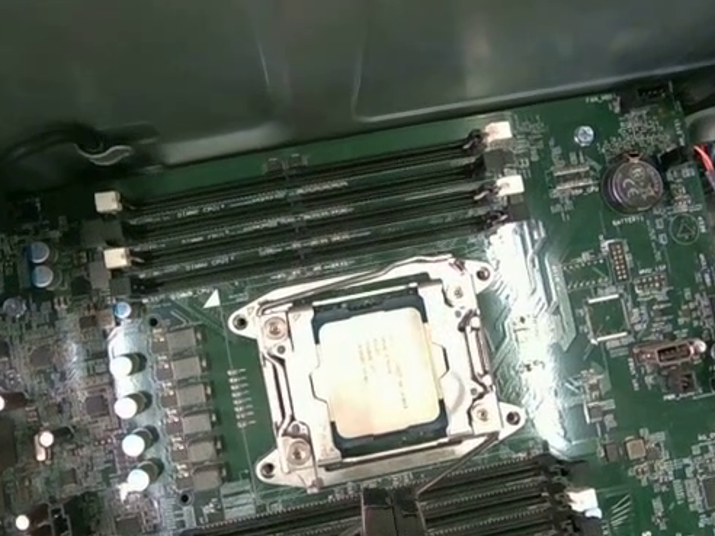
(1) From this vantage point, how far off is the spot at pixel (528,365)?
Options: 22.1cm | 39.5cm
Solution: 22.1cm
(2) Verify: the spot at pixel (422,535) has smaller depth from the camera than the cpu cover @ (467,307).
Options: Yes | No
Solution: Yes
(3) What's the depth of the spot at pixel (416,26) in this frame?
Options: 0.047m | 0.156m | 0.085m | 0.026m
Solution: 0.156m
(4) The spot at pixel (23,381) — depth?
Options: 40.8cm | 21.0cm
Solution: 21.0cm
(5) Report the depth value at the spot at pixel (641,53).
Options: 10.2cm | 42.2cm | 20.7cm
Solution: 20.7cm
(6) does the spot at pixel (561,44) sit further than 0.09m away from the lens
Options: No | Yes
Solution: Yes
